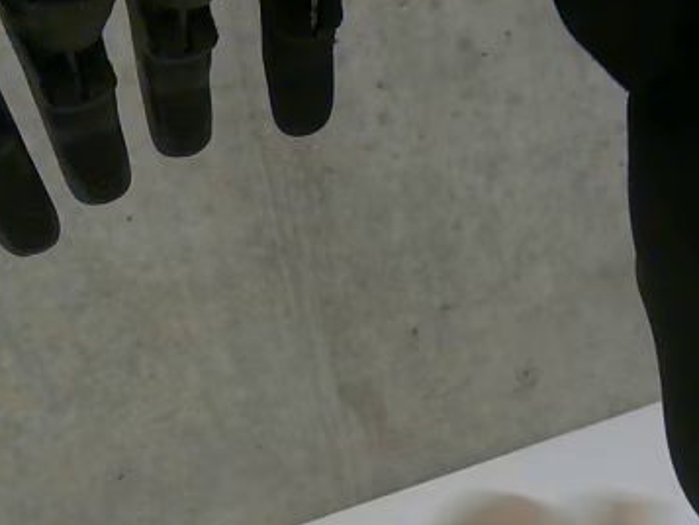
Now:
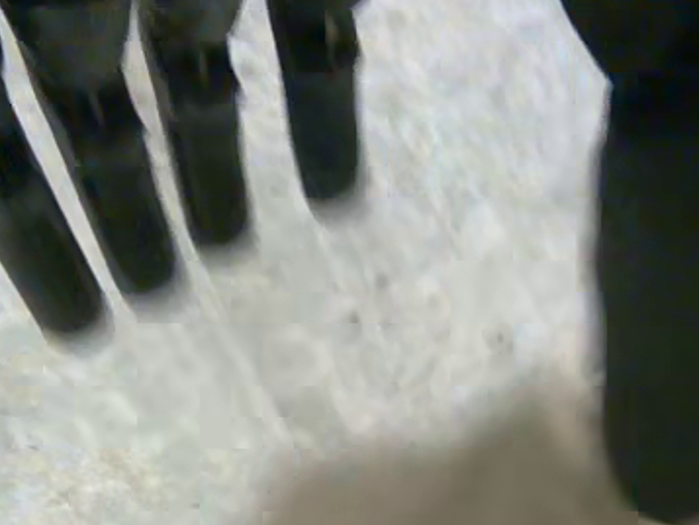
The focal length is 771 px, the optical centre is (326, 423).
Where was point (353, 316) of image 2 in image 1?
[414, 330]
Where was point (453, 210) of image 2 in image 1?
[517, 263]
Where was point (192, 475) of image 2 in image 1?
[262, 424]
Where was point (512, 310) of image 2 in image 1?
[542, 353]
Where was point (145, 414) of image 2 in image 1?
[239, 370]
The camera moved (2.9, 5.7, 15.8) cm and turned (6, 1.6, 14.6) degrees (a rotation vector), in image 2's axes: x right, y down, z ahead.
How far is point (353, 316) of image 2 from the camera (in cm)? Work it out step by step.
Match in image 1: (414, 330)
Lens distortion: small
Without the rotation = (414, 330) rotated by (-6, -1.6, -14.6) degrees = (376, 394)
Parallax in y = 394 - 316 = 78 px
Pixels from centre = 394 - 423 = -29 px
Depth = (focal length * move down - pixels from centre * move ahead) / parallax = (771 * 5.7 - (-29) * 15.8) / 78 = (4394.7 - (-458.2)) / 78 = 4852.9 / 78 = 62.2 cm
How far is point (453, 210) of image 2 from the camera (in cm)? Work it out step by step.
Match in image 1: (517, 263)
Lens distortion: small
Without the rotation = (517, 263) rotated by (-6, -1.6, -14.6) degrees = (456, 307)
Parallax in y = 307 - 210 = 97 px
Pixels from centre = 307 - 423 = -116 px
Depth = (focal length * move down - pixels from centre * move ahead) / parallax = (771 * 5.7 - (-116) * 15.8) / 97 = (4394.7 - (-1832.8)) / 97 = 6227.5 / 97 = 64.2 cm
